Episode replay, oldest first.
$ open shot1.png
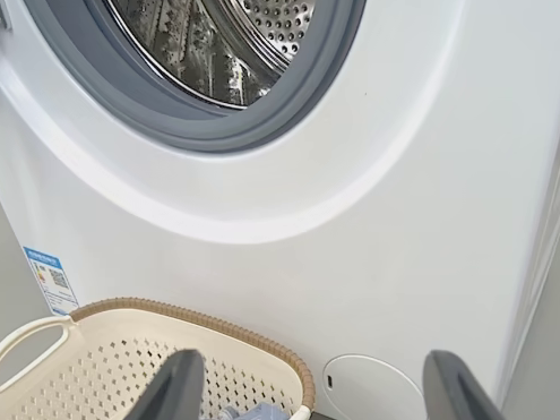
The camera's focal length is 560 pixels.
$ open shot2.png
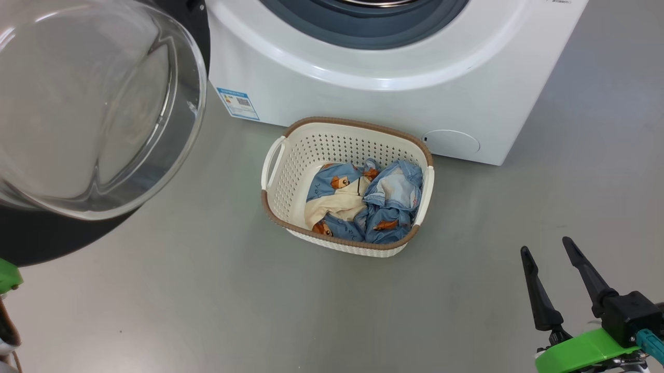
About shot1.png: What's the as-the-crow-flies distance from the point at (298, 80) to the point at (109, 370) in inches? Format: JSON {"value_in": 14.2}
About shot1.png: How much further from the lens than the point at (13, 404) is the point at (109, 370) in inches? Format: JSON {"value_in": 3.2}
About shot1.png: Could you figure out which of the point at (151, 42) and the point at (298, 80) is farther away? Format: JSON {"value": "point at (151, 42)"}
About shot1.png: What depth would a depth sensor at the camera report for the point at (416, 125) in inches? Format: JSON {"value_in": 13.7}
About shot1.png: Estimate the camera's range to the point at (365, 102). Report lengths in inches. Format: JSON {"value_in": 14.7}
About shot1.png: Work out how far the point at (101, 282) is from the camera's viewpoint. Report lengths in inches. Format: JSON {"value_in": 24.5}
